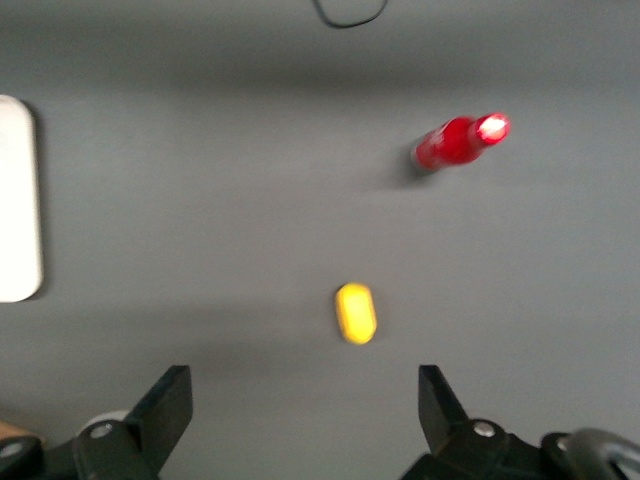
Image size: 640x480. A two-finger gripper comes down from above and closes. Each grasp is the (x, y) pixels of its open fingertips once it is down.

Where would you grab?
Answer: [[464, 112], [480, 162]]

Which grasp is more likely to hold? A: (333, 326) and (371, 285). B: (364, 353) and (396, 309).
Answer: A

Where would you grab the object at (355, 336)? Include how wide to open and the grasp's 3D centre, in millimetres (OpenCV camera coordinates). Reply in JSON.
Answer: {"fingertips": [[331, 316], [377, 305]], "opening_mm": 64, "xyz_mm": [41, 96, 530]}

